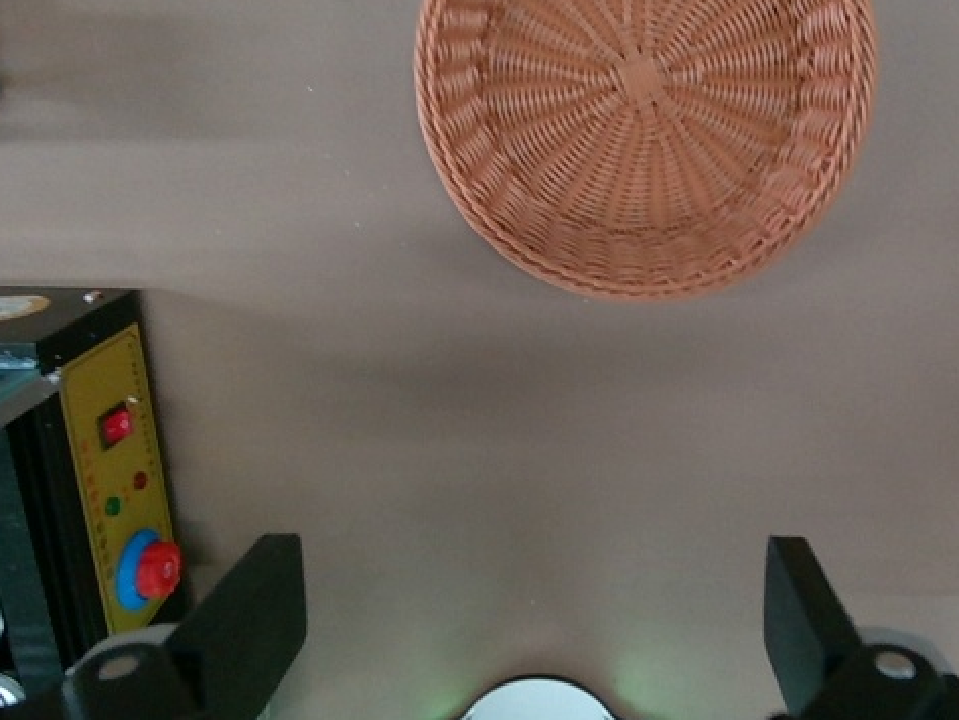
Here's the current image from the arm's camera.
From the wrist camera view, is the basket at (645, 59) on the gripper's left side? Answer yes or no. No.
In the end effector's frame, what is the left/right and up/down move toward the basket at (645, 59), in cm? right by 4.6, up by 15.0
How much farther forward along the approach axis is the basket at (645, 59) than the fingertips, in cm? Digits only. 40.5
